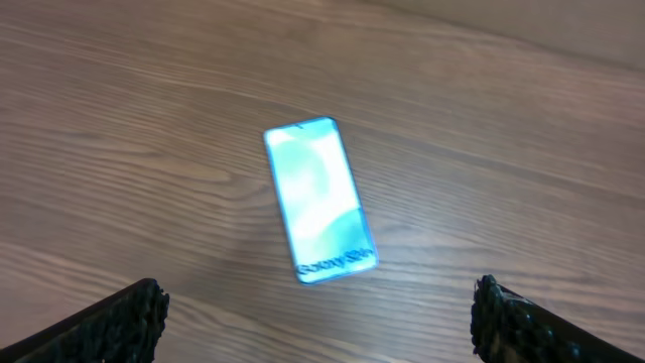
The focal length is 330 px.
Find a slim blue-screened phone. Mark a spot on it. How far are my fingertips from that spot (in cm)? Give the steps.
Where the fingertips would meet: pixel (320, 298), depth ≈ 9.5 cm
Slim blue-screened phone: pixel (328, 231), depth ≈ 31.5 cm
Forward = object depth − fingertip depth = 31.5 − 9.5 = 22.0 cm
Right of the fingertips ≈ 0.5 cm
Down from the fingertips ≈ 1.4 cm
Total distance = √(forward² + right² + down²) = √(22.0² + 0.5² + 1.4²) = 22.1 cm
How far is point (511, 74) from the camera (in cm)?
37.7
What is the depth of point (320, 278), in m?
0.30
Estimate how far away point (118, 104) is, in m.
0.36
